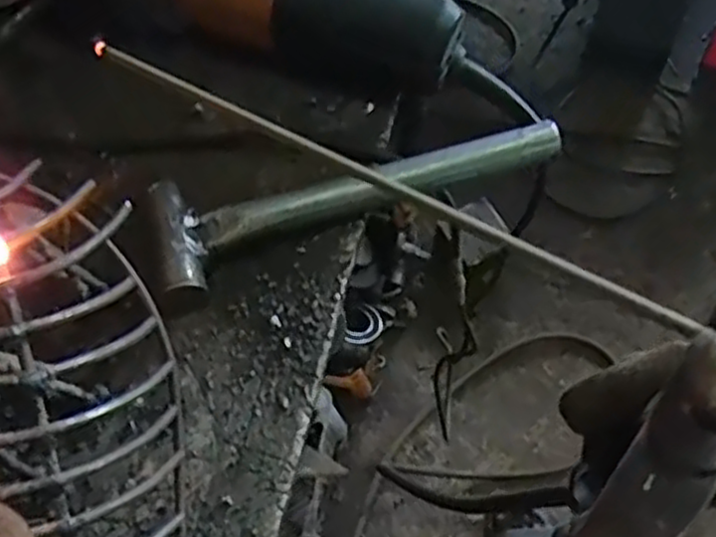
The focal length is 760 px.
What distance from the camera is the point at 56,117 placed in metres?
0.496

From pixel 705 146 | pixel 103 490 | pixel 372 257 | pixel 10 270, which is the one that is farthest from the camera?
pixel 705 146

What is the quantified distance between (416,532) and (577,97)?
851 millimetres

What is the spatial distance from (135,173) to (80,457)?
0.574ft

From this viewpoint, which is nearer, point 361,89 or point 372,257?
point 361,89

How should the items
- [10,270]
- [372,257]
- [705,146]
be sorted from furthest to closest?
1. [705,146]
2. [372,257]
3. [10,270]

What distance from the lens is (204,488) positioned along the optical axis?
392mm

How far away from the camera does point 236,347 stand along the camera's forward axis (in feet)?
1.385

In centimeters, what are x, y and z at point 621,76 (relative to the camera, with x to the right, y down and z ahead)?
(50.1, -36.6, 144.1)

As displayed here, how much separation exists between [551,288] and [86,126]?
1008 mm

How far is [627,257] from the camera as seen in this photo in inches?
54.07

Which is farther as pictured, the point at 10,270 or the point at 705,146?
the point at 705,146

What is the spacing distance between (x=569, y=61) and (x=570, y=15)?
11.9 centimetres

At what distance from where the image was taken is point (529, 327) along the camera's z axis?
134.0 cm

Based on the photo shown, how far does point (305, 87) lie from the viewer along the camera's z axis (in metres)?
0.475

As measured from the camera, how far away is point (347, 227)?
1.461 feet

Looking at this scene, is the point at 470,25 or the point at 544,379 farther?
the point at 470,25

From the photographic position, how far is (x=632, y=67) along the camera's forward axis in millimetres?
1439

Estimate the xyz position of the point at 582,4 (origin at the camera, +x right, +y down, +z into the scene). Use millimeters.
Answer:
(456, -537, 1540)

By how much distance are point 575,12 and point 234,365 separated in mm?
1353

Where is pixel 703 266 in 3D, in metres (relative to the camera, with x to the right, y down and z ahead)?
(0.619, -0.004, 1.357)

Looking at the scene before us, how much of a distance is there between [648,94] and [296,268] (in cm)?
125.4

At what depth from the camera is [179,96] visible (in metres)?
0.487
